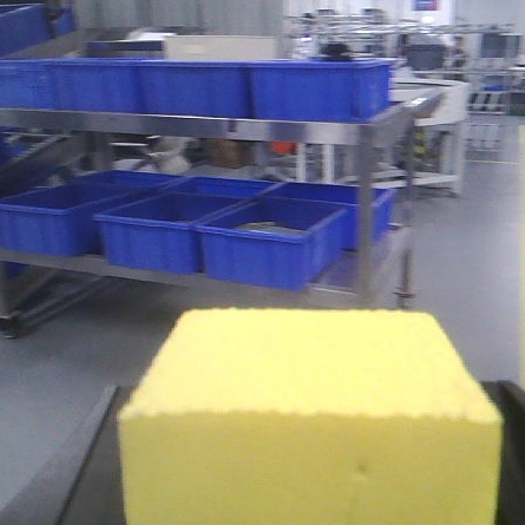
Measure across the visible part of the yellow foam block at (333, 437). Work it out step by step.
True size ≈ 4.9 cm
Opposite edges: (120, 437), (500, 437)
Size in pixels = 500 - 120 = 380 px
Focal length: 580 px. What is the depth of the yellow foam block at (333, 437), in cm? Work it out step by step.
Depth = focal length × true size / size in pixels = 580 × 4.9 / 380 = 7.5 cm
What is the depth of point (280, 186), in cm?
226.1
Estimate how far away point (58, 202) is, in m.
2.23
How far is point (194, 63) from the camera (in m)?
1.68
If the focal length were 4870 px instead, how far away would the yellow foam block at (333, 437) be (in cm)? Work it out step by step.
Depth = focal length × true size / size in pixels = 4870 × 4.9 / 380 = 62.8 cm
